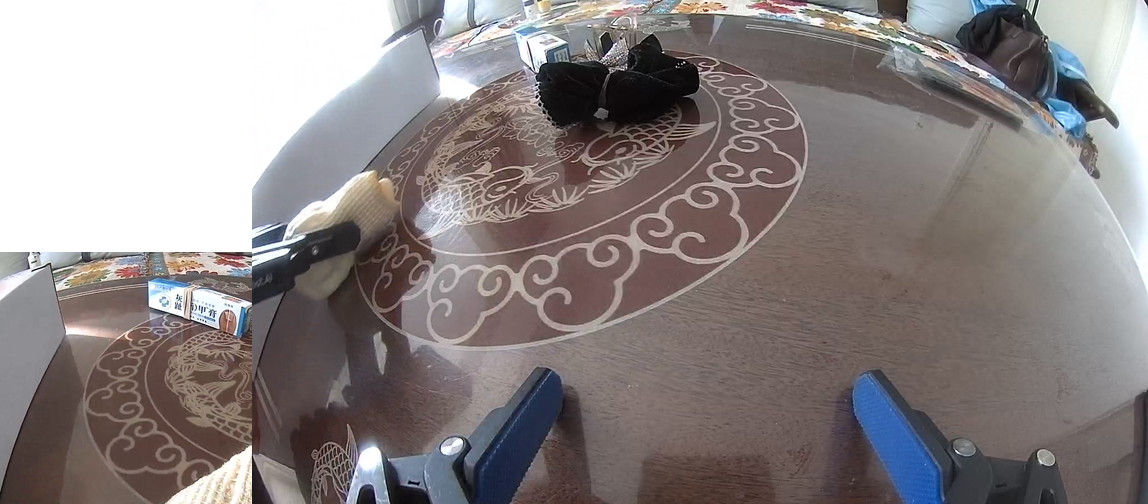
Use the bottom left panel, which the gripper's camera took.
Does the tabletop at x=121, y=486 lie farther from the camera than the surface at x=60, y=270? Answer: no
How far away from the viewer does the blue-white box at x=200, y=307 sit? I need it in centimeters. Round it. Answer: roughly 29 cm
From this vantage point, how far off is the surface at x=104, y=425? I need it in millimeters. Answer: roughly 193 mm
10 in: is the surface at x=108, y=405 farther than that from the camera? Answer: no
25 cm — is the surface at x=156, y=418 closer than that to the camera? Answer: yes
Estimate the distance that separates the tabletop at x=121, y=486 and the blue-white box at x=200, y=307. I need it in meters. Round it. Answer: roughly 0.23 m
